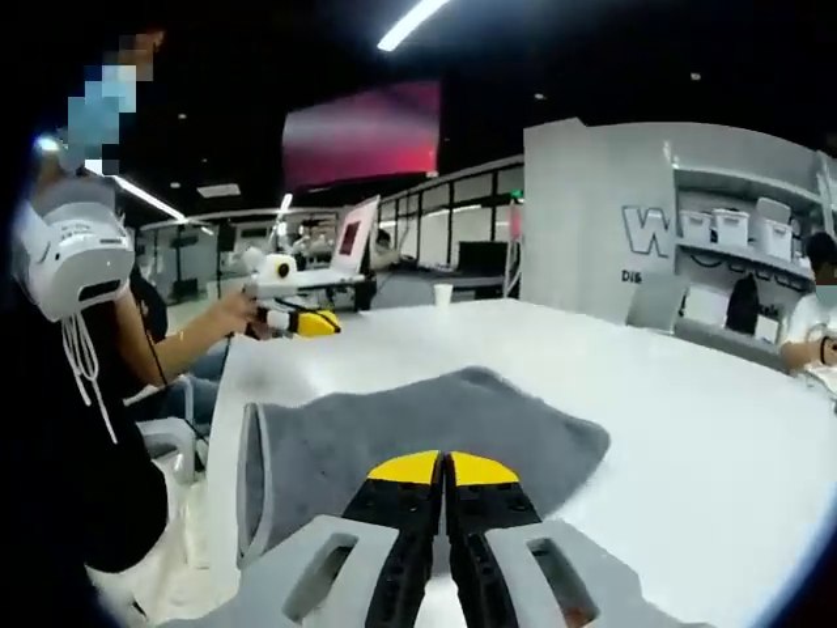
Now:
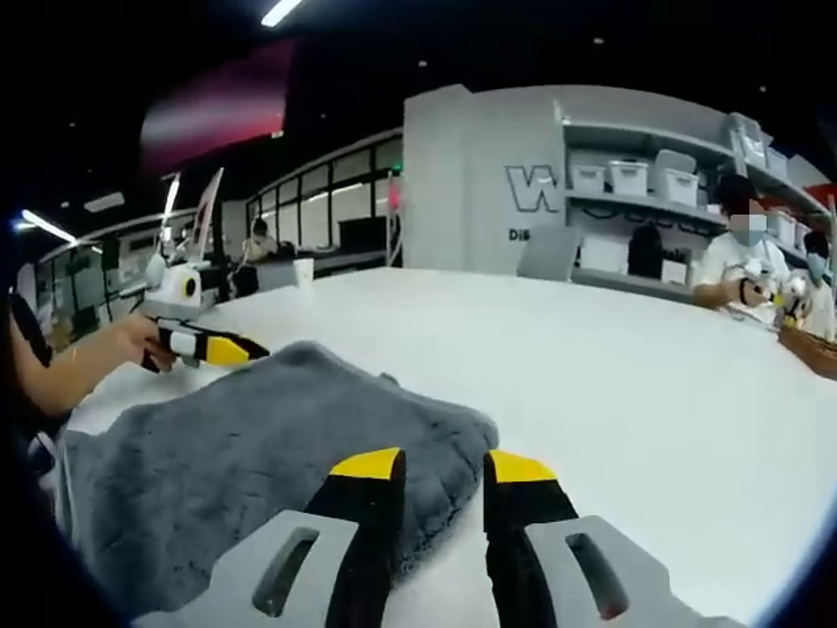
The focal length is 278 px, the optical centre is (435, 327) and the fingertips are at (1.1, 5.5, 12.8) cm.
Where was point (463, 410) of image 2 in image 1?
[600, 429]
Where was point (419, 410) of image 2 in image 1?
[568, 426]
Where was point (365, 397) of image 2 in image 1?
[530, 412]
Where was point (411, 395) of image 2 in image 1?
[564, 415]
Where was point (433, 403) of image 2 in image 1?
[580, 422]
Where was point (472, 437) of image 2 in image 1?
[598, 452]
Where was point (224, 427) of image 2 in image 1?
[412, 416]
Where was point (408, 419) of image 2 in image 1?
[558, 432]
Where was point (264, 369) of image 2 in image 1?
[450, 382]
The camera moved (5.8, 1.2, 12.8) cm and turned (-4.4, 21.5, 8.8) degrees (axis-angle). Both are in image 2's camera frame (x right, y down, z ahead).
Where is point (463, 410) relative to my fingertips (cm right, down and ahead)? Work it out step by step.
Same point in image 1: (600, 429)
Lens distortion: too large to triangulate
Depth by eye ~ 16.8 cm
Right of the camera ~ 1.8 cm
Down from the camera ~ 5.2 cm
From the fingertips = (right, down, depth) - fingertips = (1.8, 5.2, 16.8) - (1.1, 5.5, 12.8) = (0.7, -0.3, 4.0) cm
Is that point where the fingertips would close? no
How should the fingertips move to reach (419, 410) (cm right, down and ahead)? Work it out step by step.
Same point in image 1: (568, 426)
Lens distortion: too large to triangulate
Depth by eye ~ 18.1 cm
Right of the camera ~ -1.1 cm
Down from the camera ~ 5.6 cm
From the fingertips = (right, down, depth) - fingertips = (-1.1, 5.6, 18.1) - (1.1, 5.5, 12.8) = (-2.2, 0.1, 5.3) cm
Is that point where the fingertips would close? no
